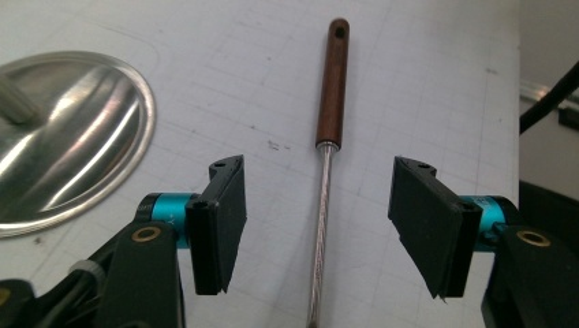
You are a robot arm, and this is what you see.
The photo places the steel shaft @ [325, 196] at a depth of 18.4 cm.
Pixel [451, 51] appears at a camera distance of 25.7 cm.
Checking pixel [187, 112] against pixel [424, 178], the one with less depth is pixel [424, 178].
